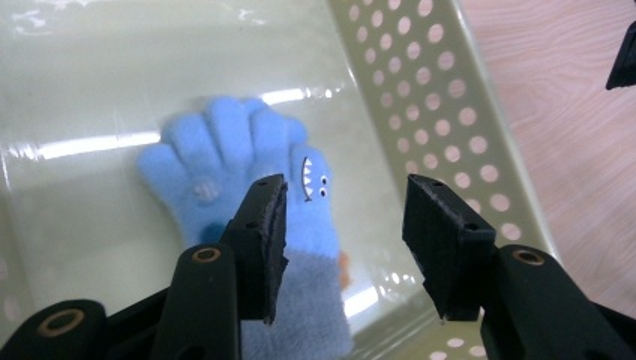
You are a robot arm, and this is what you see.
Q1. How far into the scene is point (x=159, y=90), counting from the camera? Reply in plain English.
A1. It's about 17.1 cm away.

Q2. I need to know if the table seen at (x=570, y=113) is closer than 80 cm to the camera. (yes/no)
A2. yes

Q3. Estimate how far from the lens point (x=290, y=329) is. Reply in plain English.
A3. It's 13.8 cm away.

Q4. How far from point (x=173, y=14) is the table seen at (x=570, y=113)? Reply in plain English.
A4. Somewhere around 37.7 cm.

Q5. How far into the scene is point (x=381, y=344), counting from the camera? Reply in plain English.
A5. The camera is 19.3 cm from point (x=381, y=344).

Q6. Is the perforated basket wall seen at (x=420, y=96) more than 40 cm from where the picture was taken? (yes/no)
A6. no

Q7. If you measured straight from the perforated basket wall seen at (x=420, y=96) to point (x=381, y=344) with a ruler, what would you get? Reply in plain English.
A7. roughly 14.6 cm

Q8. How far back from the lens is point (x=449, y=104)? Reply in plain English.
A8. 16.8 cm, roughly.

